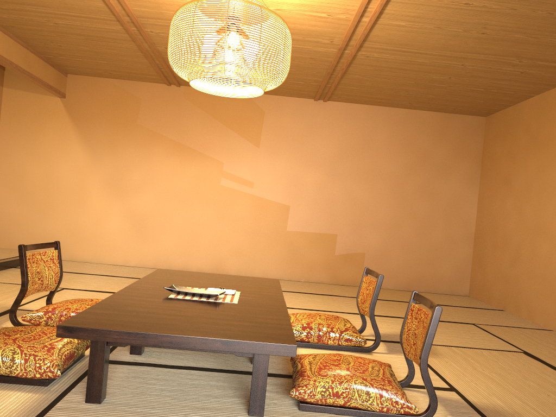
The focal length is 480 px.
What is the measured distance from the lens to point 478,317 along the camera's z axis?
510cm

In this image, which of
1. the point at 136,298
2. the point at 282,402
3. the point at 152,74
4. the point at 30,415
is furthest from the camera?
the point at 152,74

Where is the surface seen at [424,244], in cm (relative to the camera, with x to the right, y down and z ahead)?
(203, 36, 667)

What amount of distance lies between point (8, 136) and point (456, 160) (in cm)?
609

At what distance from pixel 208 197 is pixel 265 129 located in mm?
1210

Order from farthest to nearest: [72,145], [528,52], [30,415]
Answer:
1. [72,145]
2. [528,52]
3. [30,415]

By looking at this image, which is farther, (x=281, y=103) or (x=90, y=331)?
(x=281, y=103)

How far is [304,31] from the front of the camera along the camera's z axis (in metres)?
4.20

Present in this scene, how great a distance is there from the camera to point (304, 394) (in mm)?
2183

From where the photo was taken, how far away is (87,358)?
8.76 feet

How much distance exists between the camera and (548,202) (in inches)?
198

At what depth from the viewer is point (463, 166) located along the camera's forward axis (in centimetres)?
667

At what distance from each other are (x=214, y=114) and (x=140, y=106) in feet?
3.26

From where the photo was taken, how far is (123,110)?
6498 millimetres

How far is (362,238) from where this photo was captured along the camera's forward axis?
261 inches

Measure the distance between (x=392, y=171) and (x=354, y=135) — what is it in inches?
28.4

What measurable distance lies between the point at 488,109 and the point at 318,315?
13.7ft

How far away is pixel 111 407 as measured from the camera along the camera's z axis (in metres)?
2.07

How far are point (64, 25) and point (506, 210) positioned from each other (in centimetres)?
530

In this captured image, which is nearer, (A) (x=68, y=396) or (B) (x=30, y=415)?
(B) (x=30, y=415)

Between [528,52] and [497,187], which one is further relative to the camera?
[497,187]

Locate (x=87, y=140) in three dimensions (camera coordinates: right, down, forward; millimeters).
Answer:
(-2571, -1048, 6486)

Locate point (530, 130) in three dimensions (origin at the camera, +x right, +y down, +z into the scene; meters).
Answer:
(2.89, -1.01, 5.50)
